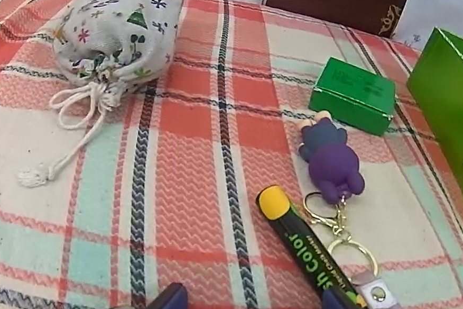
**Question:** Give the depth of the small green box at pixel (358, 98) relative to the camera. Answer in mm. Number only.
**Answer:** 266

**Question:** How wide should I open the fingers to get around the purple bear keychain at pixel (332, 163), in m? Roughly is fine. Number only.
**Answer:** 0.03

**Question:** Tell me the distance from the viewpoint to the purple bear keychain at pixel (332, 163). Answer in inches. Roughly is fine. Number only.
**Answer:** 8

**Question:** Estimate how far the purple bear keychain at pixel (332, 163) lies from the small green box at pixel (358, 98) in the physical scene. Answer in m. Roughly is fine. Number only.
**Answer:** 0.08

